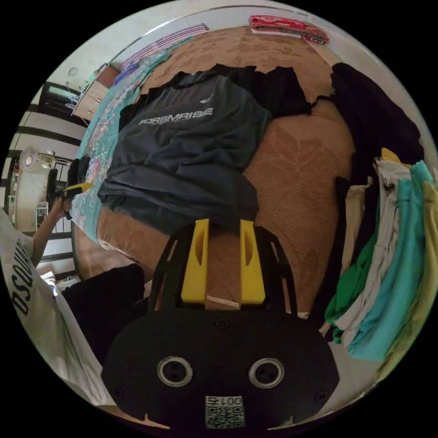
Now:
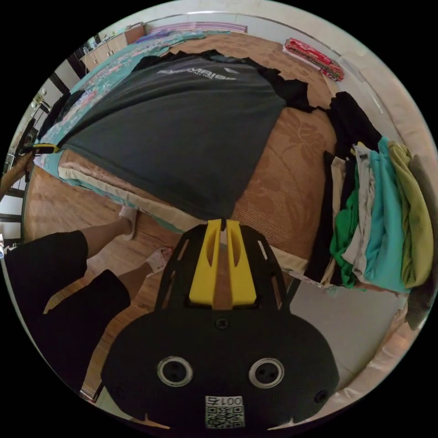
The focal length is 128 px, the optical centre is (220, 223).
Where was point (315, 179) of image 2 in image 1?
[320, 228]
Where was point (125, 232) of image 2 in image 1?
hidden
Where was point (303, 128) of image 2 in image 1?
[301, 152]
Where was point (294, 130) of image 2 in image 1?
[288, 163]
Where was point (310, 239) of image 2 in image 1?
[310, 296]
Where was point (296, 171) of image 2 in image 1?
[292, 229]
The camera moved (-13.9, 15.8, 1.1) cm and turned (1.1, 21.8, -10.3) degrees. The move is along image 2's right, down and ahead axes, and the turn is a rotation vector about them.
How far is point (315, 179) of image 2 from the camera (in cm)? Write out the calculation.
Match in image 1: (320, 228)
Lens distortion: too large to triangulate
Depth ≈ 26.9 cm
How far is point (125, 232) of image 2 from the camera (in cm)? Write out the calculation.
Match in image 1: hidden, so can't triangulate
Depth ≈ 69.2 cm
